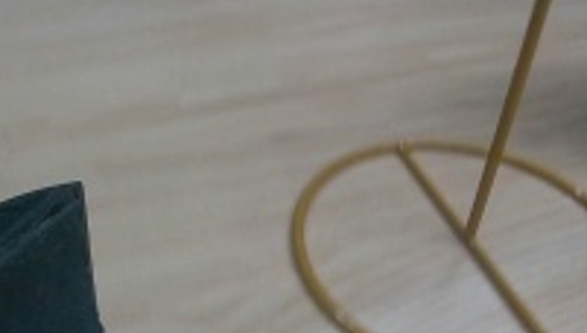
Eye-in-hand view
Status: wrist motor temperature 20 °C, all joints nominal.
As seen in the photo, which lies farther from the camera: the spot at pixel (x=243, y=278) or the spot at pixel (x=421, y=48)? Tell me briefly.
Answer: That's the spot at pixel (x=421, y=48).
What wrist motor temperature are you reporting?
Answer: My wrist motor temperature is 20 °C.
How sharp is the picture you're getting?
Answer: Soft and somewhat blurry
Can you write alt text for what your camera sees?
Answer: A thin gold-coloured metal frame with a rounded base stands on a pale wood-look floor, with a dark teal object at the left edge.
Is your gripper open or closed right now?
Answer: I can't tell, because I can't make out my gripper's fingers in this view.
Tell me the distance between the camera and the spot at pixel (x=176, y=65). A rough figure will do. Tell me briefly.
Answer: That's 16 inches.
